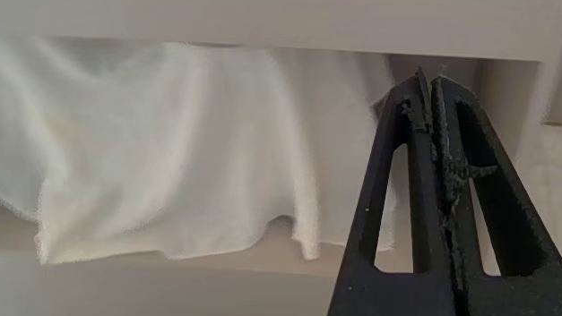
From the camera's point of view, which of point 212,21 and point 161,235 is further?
point 161,235

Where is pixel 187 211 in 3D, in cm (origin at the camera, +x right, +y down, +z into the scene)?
(-11.3, 6.6, 77.6)

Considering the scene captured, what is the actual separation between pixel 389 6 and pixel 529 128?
7.36 inches

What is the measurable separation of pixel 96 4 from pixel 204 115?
0.737 feet

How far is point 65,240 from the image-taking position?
82.6cm

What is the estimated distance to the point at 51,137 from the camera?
77.0 cm

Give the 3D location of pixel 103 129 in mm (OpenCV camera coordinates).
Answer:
(-205, -36, 740)

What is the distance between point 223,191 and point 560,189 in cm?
84.6

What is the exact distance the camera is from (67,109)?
734 millimetres

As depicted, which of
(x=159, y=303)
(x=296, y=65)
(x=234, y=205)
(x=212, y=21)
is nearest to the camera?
(x=212, y=21)

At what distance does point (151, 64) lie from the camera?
660 millimetres

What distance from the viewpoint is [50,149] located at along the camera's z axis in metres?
0.79

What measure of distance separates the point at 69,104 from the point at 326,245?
35.8 cm

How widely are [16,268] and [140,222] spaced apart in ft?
0.72

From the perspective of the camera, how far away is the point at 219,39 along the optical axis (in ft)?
1.56

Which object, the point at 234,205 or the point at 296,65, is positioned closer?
the point at 296,65

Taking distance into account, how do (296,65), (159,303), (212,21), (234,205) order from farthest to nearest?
(159,303) → (234,205) → (296,65) → (212,21)

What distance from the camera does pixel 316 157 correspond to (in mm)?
698

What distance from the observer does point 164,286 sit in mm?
871

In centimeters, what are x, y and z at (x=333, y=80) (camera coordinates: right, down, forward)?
(6.1, -8.8, 65.2)

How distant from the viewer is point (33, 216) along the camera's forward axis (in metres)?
0.87

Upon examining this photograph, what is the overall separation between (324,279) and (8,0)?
488 mm
